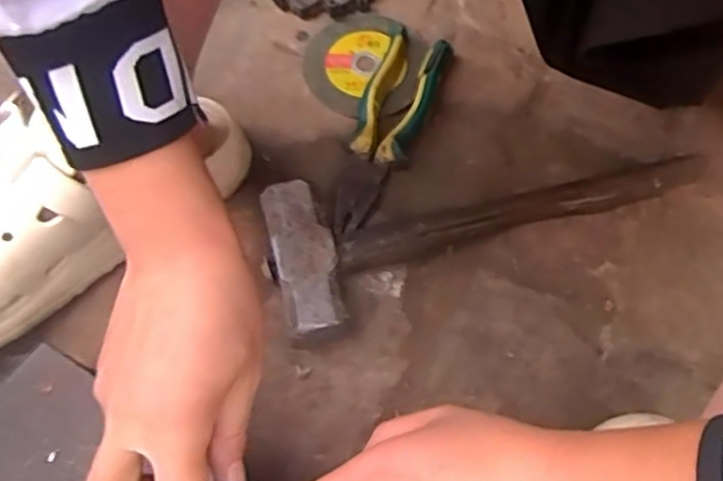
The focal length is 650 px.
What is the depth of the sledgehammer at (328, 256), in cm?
46.9
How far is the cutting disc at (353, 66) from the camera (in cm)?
54.5
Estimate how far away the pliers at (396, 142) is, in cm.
50.6
